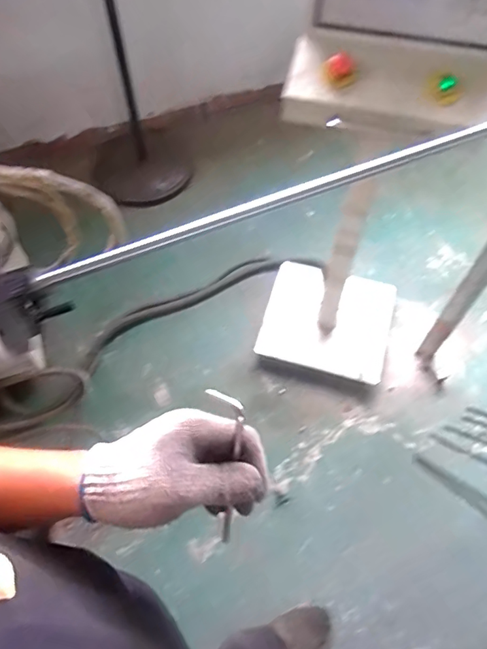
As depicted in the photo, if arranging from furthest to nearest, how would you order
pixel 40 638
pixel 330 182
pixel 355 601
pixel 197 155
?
pixel 197 155
pixel 355 601
pixel 330 182
pixel 40 638

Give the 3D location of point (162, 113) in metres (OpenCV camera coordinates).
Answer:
(-0.345, -0.903, 1.978)

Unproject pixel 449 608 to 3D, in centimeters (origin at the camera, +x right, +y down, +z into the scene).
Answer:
(52.2, 71.6, 132.7)

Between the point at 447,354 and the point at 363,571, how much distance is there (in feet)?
2.344

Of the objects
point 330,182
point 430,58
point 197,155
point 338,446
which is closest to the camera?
point 330,182

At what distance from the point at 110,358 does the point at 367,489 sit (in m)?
0.907

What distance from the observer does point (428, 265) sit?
1.793 meters

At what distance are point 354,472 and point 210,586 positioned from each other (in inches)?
20.03

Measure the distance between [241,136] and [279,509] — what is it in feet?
4.714

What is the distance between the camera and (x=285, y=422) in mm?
1551

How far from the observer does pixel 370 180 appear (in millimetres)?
1172

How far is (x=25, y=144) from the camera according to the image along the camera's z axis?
1.838 meters

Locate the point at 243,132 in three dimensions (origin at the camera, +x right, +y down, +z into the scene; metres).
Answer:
(-0.001, -0.818, 1.992)

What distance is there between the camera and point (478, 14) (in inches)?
29.08

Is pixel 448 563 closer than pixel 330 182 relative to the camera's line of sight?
No

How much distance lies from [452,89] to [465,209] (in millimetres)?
1239

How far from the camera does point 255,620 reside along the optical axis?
1295 millimetres

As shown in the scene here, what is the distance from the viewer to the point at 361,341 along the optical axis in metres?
1.603

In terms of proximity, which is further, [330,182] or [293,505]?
[293,505]

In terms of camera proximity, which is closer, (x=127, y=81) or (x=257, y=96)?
(x=127, y=81)

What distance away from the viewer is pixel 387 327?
1.637 m

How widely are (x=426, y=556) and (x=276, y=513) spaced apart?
0.406m

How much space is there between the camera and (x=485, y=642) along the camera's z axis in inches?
50.68
